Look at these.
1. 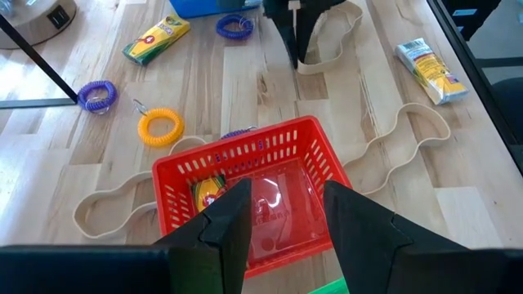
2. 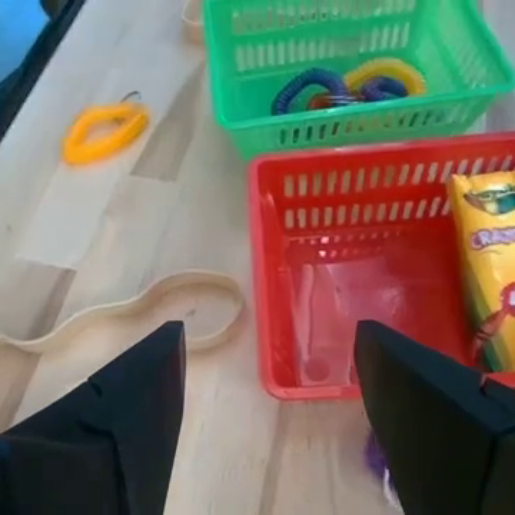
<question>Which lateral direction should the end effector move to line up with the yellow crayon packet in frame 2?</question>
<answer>Right.</answer>
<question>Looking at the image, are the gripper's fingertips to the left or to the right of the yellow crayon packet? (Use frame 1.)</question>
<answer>Right.</answer>
